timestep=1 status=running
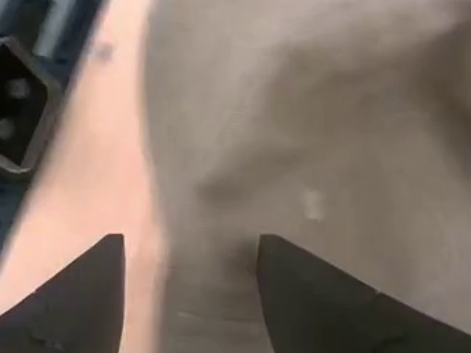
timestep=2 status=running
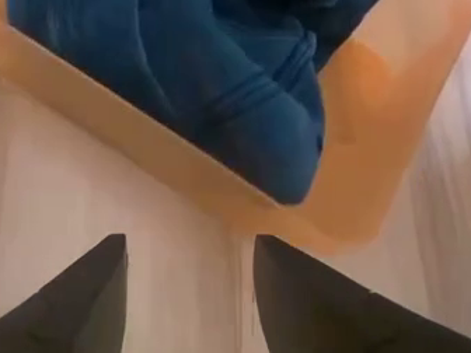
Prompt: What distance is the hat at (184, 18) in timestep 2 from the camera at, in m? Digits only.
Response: 0.210

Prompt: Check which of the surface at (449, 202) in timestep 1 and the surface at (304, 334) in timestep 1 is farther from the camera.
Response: surface at (449, 202) in timestep 1

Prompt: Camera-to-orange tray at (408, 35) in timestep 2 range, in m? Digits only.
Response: 0.339

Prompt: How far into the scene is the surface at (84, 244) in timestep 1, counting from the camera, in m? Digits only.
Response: 0.177

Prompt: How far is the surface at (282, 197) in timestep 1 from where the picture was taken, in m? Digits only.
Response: 0.129

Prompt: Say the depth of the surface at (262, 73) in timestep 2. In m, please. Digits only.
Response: 0.215

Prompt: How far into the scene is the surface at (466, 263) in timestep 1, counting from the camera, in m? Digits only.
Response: 0.124

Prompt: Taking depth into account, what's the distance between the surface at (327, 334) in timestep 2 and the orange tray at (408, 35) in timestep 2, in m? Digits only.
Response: 0.308

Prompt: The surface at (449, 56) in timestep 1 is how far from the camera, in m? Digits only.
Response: 0.113

